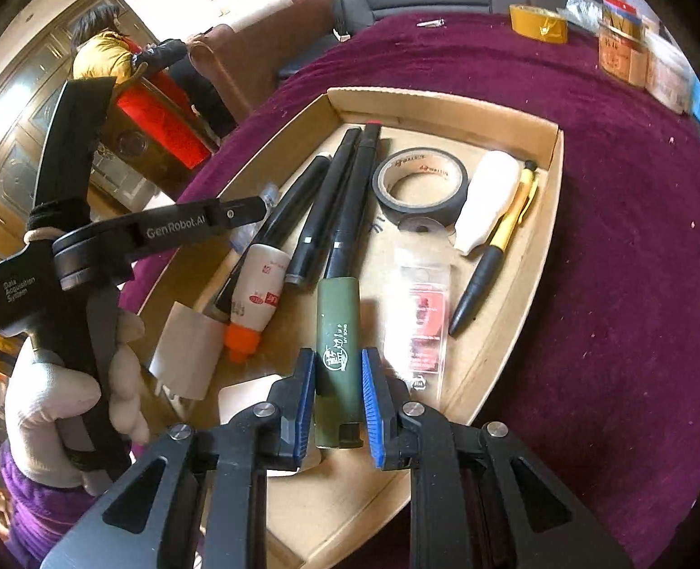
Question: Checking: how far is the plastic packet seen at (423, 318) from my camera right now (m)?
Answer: 0.127

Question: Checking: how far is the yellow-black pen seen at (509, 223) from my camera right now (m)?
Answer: 0.128

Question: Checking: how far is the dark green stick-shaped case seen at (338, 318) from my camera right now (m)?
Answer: 0.122

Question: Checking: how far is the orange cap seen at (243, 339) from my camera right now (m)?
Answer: 0.145

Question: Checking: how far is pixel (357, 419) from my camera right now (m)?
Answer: 0.107

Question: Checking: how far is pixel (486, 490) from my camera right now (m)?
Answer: 0.050

